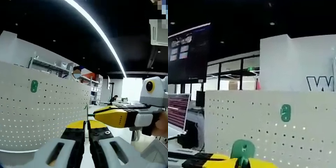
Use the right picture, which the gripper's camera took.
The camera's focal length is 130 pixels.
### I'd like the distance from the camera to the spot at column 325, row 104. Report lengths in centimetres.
The depth is 26.9 centimetres.

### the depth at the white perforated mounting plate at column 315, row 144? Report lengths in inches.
Its depth is about 10.5 inches.

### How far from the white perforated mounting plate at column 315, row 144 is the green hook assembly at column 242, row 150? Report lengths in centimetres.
It comes to 23.5 centimetres.

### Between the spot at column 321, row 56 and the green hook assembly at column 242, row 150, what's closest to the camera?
The green hook assembly at column 242, row 150 is closer.

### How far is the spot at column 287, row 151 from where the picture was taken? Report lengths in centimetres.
It's roughly 30.3 centimetres from the lens.

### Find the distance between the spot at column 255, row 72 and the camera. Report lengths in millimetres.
The camera is 4055 millimetres from the spot at column 255, row 72.

